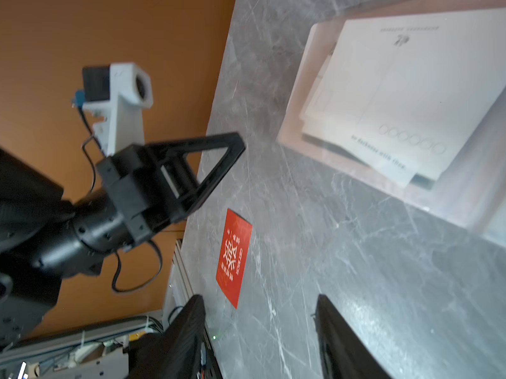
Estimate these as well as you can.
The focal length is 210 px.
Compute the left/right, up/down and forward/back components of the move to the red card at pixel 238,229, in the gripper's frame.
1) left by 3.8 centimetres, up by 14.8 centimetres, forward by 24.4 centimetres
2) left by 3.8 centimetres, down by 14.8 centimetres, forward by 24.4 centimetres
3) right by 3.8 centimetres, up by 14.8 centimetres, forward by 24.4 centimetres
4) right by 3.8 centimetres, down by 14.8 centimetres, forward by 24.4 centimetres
2) left by 3.8 centimetres, down by 14.8 centimetres, forward by 24.4 centimetres
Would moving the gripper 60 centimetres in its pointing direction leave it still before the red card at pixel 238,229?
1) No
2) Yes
1) No
